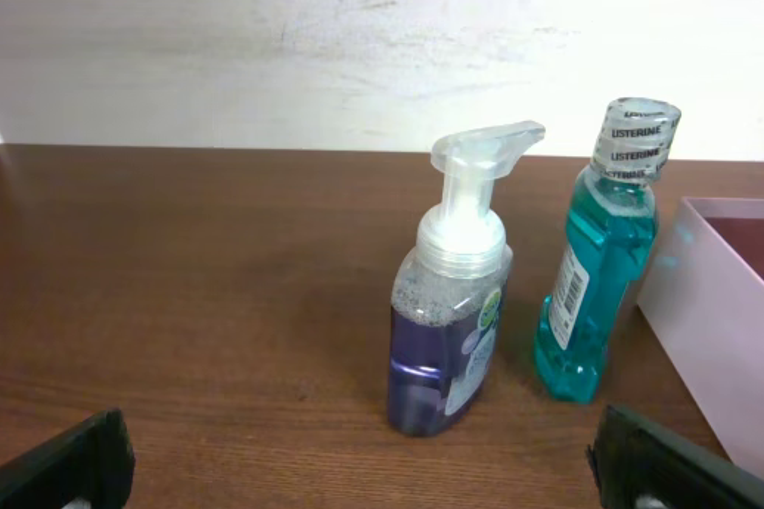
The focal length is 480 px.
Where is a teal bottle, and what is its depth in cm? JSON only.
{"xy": [612, 210], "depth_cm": 23.3}
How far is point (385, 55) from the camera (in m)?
0.555
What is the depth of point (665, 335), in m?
0.328
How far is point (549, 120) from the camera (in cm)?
58.0
